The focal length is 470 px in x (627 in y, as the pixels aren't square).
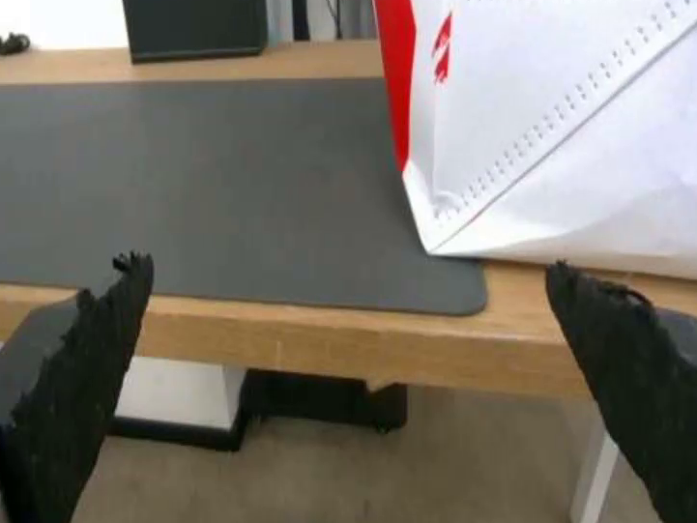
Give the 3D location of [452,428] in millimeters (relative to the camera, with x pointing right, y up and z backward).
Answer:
(301, -366, -1390)

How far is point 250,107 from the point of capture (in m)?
0.48

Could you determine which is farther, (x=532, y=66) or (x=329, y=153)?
(x=329, y=153)

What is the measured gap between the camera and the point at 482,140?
0.23 m

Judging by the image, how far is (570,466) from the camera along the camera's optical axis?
4.295ft

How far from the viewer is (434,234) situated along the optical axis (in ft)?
0.81

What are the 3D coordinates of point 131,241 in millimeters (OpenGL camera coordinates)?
(-129, 9, -272)

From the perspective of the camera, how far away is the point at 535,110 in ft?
0.70

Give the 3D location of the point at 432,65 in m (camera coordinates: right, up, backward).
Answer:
(0.039, 0.069, -0.227)

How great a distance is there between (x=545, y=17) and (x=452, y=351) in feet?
0.37

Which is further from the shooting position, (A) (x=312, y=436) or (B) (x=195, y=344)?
(A) (x=312, y=436)

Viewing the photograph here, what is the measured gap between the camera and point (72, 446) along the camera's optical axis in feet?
0.26

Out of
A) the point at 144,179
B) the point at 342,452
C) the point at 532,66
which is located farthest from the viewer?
the point at 342,452

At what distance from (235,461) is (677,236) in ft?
4.04

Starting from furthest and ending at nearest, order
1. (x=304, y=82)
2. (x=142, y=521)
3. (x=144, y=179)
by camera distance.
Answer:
1. (x=142, y=521)
2. (x=304, y=82)
3. (x=144, y=179)

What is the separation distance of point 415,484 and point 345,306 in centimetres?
112.3

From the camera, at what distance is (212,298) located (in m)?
0.23

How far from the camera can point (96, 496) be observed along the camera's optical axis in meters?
1.17

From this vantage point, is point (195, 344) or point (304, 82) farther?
point (304, 82)

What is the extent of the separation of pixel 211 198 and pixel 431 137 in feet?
0.51

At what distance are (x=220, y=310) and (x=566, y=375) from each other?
158mm

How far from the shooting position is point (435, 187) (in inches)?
9.49

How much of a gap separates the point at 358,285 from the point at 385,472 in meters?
1.12
